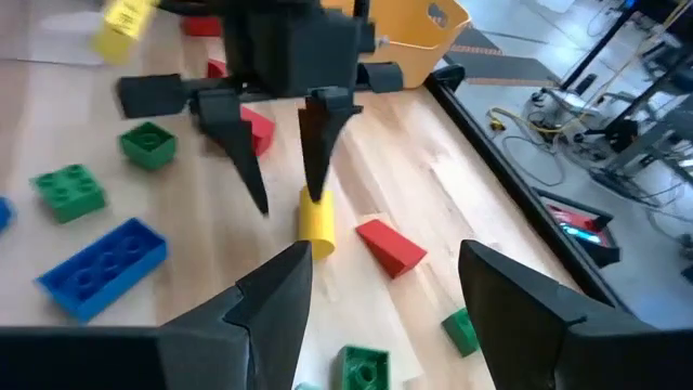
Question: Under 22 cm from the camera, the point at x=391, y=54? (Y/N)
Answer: N

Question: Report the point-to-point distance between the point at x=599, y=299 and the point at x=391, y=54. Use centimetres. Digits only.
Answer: 37.4

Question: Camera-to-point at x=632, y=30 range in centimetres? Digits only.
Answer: 301.8

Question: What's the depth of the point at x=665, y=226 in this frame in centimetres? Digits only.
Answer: 238.0

